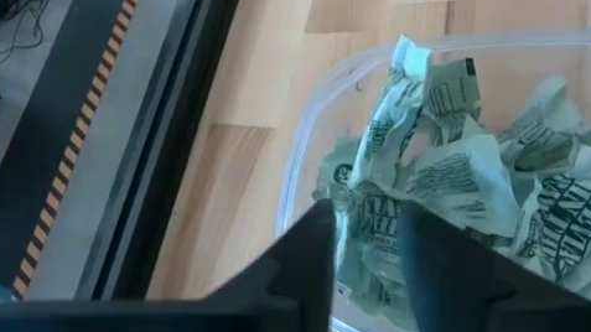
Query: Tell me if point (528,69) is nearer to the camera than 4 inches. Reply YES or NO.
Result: NO
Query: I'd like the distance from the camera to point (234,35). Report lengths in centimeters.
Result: 23.8 centimeters
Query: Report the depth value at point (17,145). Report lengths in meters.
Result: 1.905 meters
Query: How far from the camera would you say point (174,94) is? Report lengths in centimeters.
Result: 21.8 centimeters
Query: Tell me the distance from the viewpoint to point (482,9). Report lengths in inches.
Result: 6.7 inches
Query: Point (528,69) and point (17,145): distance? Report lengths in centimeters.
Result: 220.6 centimeters
